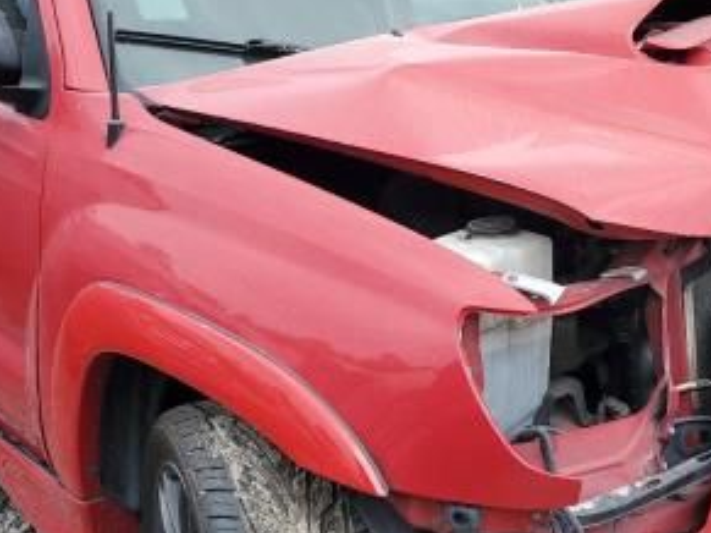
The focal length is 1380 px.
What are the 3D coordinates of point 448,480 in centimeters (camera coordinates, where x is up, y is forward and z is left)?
(-33, 210, -14)

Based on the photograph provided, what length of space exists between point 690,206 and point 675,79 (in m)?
0.39

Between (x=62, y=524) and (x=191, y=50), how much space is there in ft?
3.52

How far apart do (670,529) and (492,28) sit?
1168 mm

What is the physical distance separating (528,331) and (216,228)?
0.58m

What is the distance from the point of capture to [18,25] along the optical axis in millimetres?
3145

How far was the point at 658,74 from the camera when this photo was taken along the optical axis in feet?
8.59

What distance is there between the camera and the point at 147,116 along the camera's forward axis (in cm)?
276

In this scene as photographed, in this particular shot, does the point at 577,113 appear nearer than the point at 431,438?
No

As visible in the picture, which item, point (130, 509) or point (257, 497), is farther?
point (130, 509)

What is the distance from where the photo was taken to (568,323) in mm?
2528

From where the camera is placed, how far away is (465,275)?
2.15 metres

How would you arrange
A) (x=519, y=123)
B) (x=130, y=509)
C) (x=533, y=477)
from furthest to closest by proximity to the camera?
1. (x=130, y=509)
2. (x=519, y=123)
3. (x=533, y=477)

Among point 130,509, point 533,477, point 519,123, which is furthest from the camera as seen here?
point 130,509

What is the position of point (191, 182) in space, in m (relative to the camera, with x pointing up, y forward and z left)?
(0.15, 2.53, 0.29)

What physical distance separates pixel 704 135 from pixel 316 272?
2.46 feet

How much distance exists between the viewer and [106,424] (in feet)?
9.55

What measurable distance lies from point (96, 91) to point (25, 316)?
21.0 inches

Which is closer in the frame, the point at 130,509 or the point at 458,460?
the point at 458,460

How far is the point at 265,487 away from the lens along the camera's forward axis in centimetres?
236

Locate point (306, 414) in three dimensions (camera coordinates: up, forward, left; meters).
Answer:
(-0.24, 2.20, 0.08)

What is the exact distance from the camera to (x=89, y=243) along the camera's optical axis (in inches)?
108

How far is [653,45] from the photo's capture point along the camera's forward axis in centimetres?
275
